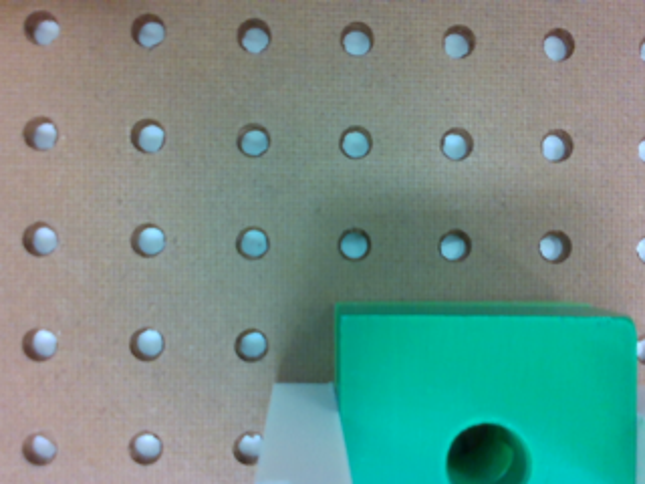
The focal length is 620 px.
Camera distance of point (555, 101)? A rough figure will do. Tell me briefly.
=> 157 mm, roughly.
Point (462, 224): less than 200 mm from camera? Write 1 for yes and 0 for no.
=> 1
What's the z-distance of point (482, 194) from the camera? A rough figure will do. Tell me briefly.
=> Estimated at 157 mm.
